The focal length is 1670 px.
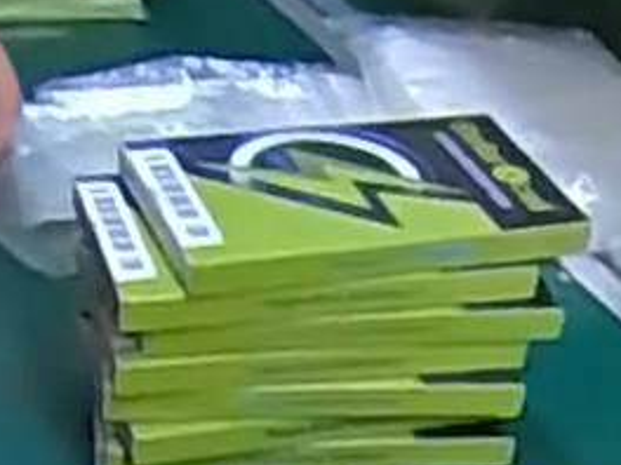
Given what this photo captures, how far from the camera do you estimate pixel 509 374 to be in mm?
536

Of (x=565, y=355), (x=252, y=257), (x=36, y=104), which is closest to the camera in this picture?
(x=252, y=257)

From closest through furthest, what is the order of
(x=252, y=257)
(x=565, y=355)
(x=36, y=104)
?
(x=252, y=257)
(x=565, y=355)
(x=36, y=104)

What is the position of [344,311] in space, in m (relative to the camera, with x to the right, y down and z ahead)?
(0.010, 0.024, 0.513)

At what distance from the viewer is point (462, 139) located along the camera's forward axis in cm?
56.2

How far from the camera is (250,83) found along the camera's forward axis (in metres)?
0.791

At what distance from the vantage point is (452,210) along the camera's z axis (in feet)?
1.719

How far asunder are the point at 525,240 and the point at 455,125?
0.068 m

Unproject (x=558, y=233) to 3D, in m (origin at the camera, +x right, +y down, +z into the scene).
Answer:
(0.077, 0.001, 0.527)

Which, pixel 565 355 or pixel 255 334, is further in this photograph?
pixel 565 355

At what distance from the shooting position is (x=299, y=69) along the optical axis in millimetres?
812

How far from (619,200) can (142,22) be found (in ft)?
0.926

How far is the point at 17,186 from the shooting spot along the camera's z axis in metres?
0.692

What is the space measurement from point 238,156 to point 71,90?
255 mm

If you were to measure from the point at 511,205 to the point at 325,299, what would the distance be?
73 mm

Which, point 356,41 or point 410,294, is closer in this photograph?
point 410,294

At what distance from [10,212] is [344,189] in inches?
7.92

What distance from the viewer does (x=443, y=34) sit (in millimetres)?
769

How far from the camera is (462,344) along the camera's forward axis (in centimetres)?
52.7

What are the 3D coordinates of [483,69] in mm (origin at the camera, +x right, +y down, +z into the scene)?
(75, -71, 745)

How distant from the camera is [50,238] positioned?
0.662 meters

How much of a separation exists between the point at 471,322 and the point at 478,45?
0.866 ft

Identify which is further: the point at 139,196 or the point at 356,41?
the point at 356,41
